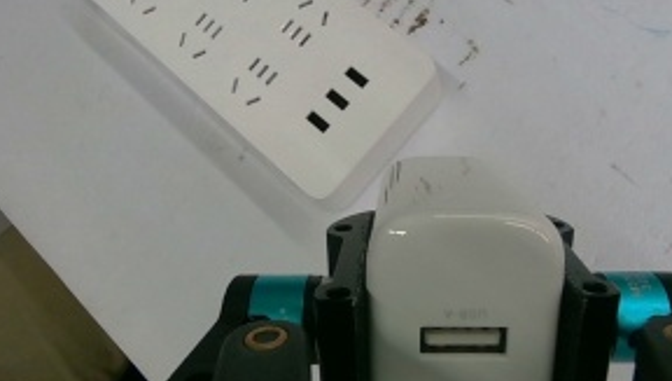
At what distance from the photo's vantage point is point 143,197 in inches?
11.71

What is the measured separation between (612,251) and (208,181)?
0.21 meters

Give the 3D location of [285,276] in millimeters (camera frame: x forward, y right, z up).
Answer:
(90, -9, -15)

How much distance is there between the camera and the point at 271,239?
270 millimetres

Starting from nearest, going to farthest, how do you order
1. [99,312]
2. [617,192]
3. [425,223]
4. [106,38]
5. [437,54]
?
[425,223], [617,192], [437,54], [99,312], [106,38]

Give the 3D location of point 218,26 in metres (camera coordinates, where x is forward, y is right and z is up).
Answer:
(0.273, -0.059, 0.083)

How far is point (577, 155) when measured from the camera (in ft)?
0.77

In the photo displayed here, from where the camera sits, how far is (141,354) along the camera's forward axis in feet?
0.91

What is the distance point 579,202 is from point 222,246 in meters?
0.18

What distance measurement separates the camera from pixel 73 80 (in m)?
0.33

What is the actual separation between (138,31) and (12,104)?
0.11 m

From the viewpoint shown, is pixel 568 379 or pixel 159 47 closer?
pixel 568 379

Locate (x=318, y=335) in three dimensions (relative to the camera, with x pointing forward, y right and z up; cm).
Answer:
(7.7, -0.3, -2.2)

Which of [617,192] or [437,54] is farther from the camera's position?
[437,54]

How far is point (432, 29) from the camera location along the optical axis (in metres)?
0.27

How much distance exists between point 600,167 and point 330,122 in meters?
0.13

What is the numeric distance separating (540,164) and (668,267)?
0.243 ft

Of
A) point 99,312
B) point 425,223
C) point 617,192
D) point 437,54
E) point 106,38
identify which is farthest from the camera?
point 106,38

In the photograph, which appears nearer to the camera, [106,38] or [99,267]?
[99,267]

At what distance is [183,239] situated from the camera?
0.28 meters

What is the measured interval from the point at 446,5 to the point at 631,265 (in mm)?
161

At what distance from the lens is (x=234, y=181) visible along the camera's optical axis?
283 millimetres

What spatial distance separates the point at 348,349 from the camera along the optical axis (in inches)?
3.03
